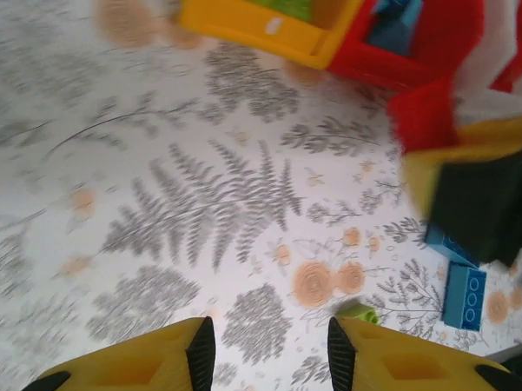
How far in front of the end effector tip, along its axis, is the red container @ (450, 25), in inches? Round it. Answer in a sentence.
Depth-wise, along the approach, the red container @ (450, 25) lies in front of the fingers by 11 inches.

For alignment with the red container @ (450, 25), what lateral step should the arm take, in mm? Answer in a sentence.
Taken left-right from the claw, the red container @ (450, 25) is located 168 millimeters right.

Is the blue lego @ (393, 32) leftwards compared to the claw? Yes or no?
no

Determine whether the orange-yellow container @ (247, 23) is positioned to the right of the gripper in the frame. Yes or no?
no

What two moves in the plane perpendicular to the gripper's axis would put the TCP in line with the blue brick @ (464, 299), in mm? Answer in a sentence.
To center the blue brick @ (464, 299) on the tool axis, the gripper moves 201 millimeters right and 160 millimeters down.

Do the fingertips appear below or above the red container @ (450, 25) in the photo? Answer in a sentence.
In the photo, the fingertips are below the red container @ (450, 25).

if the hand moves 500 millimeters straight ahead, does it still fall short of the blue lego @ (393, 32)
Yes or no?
no

